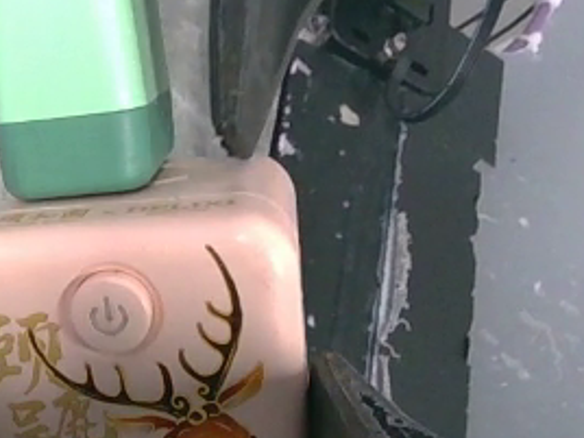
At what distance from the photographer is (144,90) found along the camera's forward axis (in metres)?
0.14

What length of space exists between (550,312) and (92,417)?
1.119 feet

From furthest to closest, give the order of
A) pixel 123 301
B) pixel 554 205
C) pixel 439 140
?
pixel 554 205 → pixel 439 140 → pixel 123 301

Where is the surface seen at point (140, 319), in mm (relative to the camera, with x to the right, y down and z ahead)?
(-23, 15, 125)

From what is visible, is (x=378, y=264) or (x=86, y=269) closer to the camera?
(x=86, y=269)

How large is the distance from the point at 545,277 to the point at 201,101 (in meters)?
0.20

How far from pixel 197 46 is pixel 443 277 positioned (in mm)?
150

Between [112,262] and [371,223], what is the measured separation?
26.6cm

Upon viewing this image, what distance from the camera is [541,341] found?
42.3 cm

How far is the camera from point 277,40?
15.1 centimetres

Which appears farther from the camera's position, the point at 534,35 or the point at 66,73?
the point at 534,35

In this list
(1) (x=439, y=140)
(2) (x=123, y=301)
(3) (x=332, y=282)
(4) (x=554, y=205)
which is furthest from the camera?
(4) (x=554, y=205)

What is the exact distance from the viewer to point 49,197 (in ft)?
0.46

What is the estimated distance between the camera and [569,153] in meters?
0.48

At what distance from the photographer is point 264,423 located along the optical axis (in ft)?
0.43

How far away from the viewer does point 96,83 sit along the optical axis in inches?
5.28

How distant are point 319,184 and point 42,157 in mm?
243

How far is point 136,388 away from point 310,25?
0.970ft

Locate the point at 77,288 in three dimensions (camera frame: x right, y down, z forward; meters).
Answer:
(-0.032, 0.010, 0.125)

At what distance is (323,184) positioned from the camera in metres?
0.38

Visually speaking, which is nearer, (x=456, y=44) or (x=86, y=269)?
(x=86, y=269)

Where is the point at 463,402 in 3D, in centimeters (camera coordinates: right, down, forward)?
(7.4, 8.0, 38.0)

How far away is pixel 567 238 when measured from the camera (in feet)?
1.50
